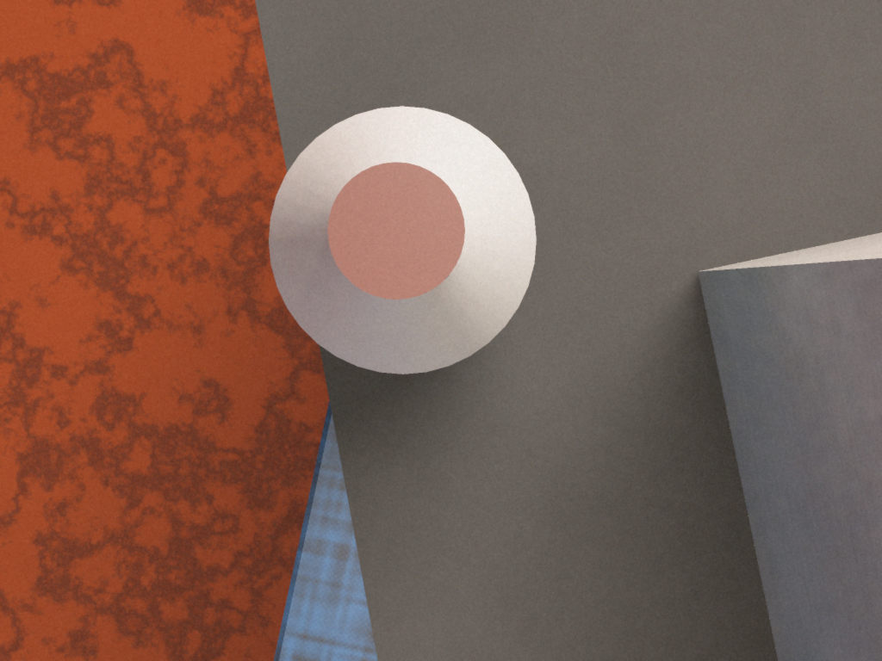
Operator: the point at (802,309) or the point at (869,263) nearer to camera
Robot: the point at (869,263)
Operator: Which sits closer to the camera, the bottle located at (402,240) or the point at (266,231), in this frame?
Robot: the bottle located at (402,240)
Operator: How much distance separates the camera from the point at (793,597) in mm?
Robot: 438 millimetres
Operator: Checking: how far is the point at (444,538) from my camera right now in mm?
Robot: 483 millimetres
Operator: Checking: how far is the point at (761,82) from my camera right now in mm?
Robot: 479 millimetres
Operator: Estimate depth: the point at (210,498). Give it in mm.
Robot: 1223 millimetres
